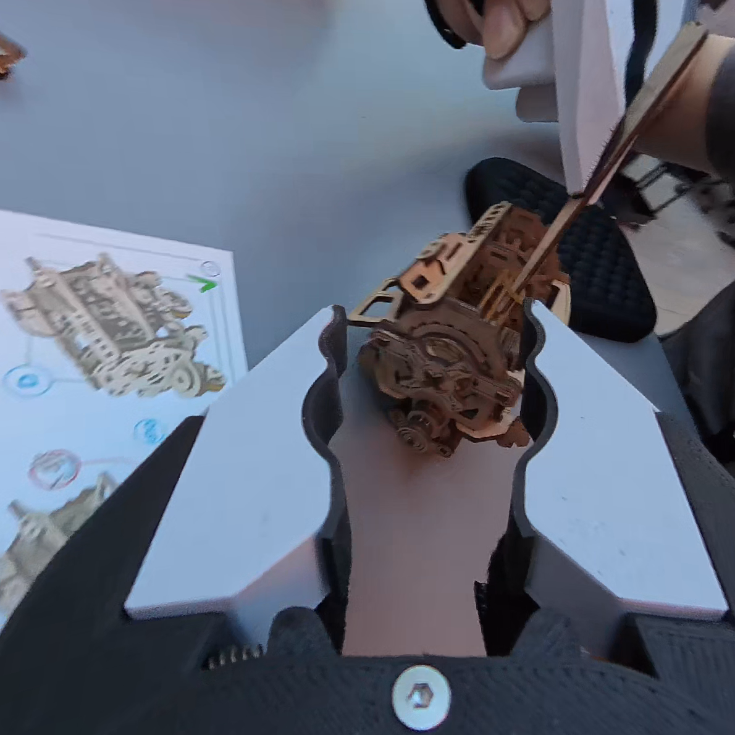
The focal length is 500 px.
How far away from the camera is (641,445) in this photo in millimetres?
79

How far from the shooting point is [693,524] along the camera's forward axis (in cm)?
6.6

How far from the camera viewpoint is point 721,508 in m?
0.068

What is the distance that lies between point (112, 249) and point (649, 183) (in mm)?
3161

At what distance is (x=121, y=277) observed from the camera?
17.8cm

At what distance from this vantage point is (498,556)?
0.674ft

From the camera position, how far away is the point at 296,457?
86 mm

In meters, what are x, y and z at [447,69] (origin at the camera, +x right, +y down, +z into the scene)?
(0.068, -0.237, 0.384)

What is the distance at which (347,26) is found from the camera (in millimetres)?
326

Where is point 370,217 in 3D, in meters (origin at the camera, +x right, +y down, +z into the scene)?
(0.005, -0.077, 0.258)

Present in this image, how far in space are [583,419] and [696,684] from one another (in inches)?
1.73

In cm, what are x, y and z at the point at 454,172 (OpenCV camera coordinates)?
(6.1, -13.0, 32.2)

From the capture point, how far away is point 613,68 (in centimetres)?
13.8

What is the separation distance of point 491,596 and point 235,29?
0.976 feet

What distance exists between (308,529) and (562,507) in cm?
3.7

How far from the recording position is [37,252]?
16.8cm
